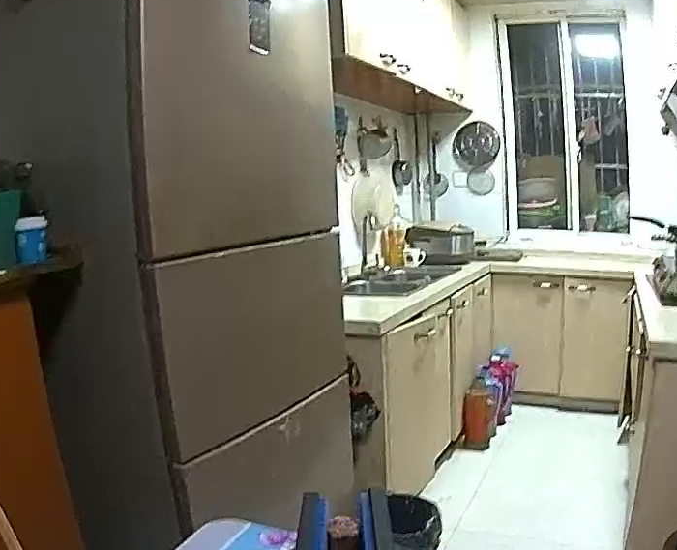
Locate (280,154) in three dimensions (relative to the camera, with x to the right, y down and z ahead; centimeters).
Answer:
(-11.3, -24.3, 116.7)

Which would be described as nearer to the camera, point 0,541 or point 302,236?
point 0,541

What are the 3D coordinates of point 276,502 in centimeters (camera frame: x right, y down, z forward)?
(-13.1, 46.7, 116.1)

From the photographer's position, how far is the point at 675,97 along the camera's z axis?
2.211 meters

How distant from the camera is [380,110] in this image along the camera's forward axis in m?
3.078

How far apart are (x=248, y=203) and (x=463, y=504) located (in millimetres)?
1597

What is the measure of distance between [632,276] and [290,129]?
7.196ft

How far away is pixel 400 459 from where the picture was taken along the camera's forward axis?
1963mm

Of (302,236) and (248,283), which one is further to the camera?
(302,236)

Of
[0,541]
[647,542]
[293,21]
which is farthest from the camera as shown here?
[647,542]

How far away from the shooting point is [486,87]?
11.043ft

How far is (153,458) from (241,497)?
0.196 meters

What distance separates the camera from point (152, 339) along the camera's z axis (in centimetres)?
93.4

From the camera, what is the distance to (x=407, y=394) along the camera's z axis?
79.12 inches

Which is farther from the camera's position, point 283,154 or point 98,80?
point 283,154

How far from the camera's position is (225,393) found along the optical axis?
1.041 metres

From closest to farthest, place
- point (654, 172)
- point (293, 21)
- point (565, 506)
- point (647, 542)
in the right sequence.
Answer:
point (293, 21) → point (647, 542) → point (565, 506) → point (654, 172)

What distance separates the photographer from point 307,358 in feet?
4.138

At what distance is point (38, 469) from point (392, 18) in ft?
6.807

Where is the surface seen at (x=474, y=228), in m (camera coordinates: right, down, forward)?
(0.804, -0.288, 3.481)

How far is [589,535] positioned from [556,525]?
138 millimetres

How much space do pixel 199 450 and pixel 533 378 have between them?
8.050ft

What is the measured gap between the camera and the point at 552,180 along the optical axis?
11.166 ft
